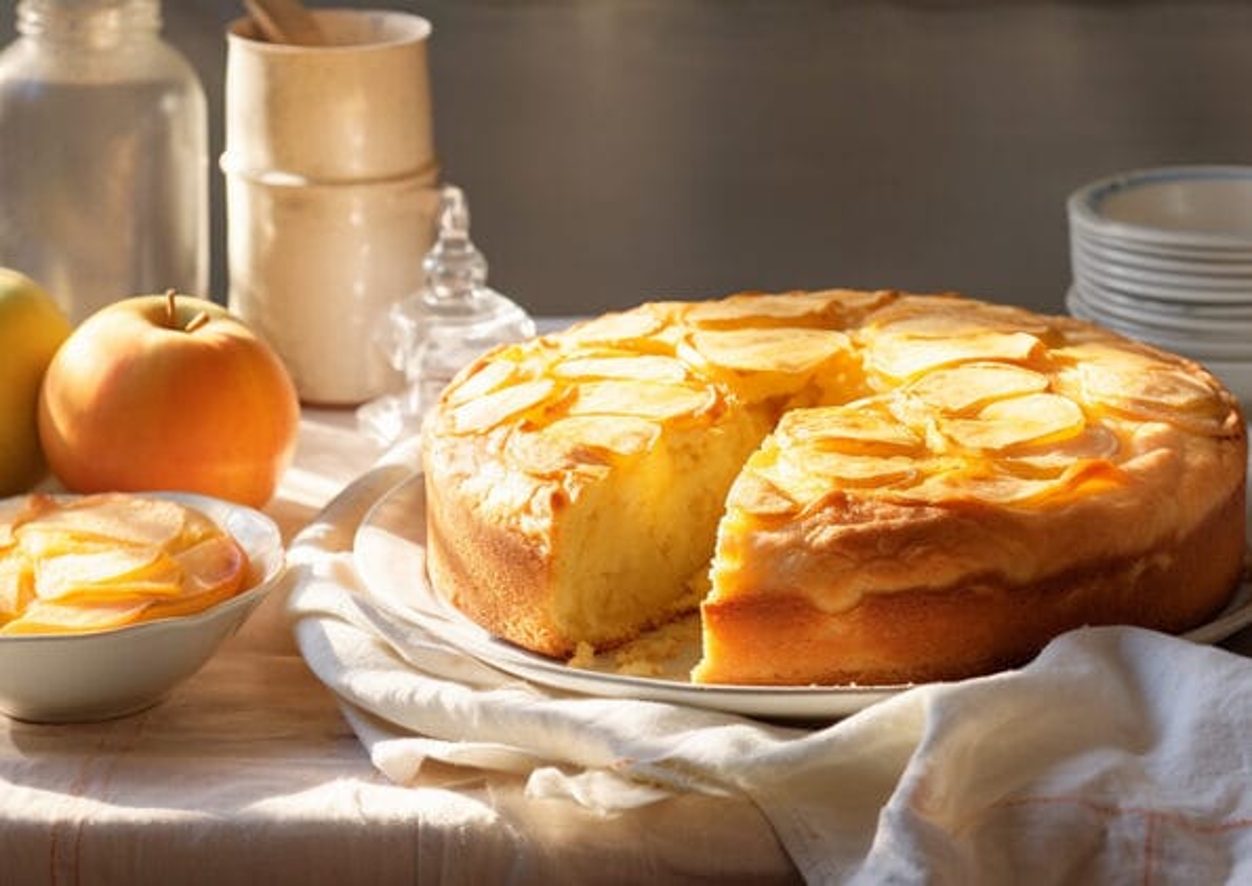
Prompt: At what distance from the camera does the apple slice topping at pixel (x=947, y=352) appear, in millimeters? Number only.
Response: 1013

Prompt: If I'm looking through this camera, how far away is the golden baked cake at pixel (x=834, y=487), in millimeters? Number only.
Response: 914

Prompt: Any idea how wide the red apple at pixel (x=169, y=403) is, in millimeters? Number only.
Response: 83

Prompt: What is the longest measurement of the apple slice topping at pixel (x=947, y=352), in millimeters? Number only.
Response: 56

